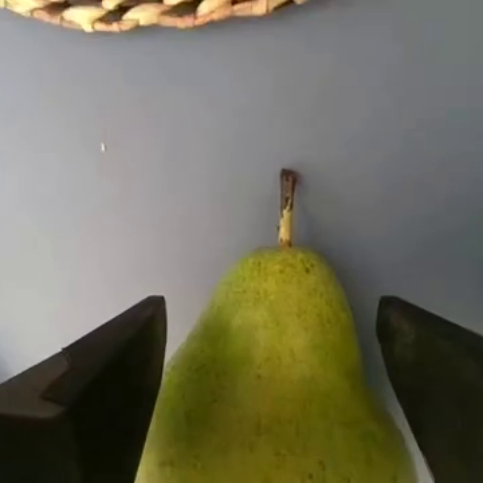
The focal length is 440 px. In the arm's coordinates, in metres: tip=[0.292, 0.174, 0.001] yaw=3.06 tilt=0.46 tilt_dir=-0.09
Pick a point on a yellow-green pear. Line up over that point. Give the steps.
Yellow-green pear: at (279, 362)
Spot straight below the gripper: (274, 321)
Error right in the image ≈ 0.010 m
Error up in the image ≈ 0.004 m
Image right, in the arm's axes = (cos(yaw), sin(yaw)) = (cos(3.06), sin(3.06)) = (-0.997, 0.082)
Image up, in the arm's axes = (-sin(yaw), cos(yaw)) = (-0.082, -0.997)
Move = error right * image right + error up * image up = 0.010 * (-0.997, 0.082) + 0.004 * (-0.082, -0.997) = (-0.010, -0.003) m
New position = tip + move = (0.292, 0.174) + (-0.010, -0.003) = (0.282, 0.171) m
Distance to move = sqrt((-0.010)^2 + (-0.003)^2) = 0.010 m
Lined up before moving (within 0.02 m)? 0.010 < 0.02, so yes
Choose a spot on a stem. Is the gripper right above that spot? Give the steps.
Stem: at (286, 201)
Spot straight below the gripper: (274, 321)
Error right in the image ≈ -0.001 m
Error up in the image ≈ 0.029 m
Image right, in the arm's axes = (cos(yaw), sin(yaw)) = (cos(3.06), sin(3.06)) = (-0.997, 0.082)
Image up, in the arm's axes = (-sin(yaw), cos(yaw)) = (-0.082, -0.997)
Move = error right * image right + error up * image up = -0.001 * (-0.997, 0.082) + 0.029 * (-0.082, -0.997) = (-0.001, -0.029) m
New position = tip + move = (0.292, 0.174) + (-0.001, -0.029) = (0.291, 0.145) m
Distance to move = sqrt((-0.001)^2 + (-0.029)^2) = 0.029 m
Lined up (within 0.02 m)? 0.029 >= 0.02, so no
